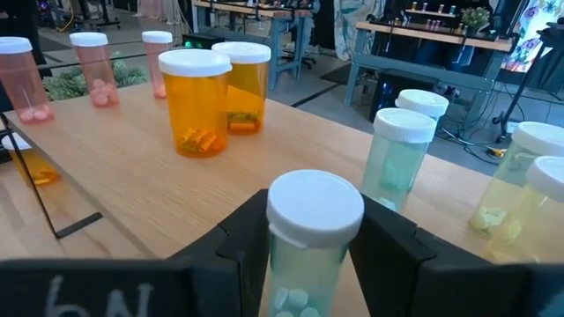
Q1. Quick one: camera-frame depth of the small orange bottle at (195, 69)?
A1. Roughly 17.4 cm from the viewpoint.

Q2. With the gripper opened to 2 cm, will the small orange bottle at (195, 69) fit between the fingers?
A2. no

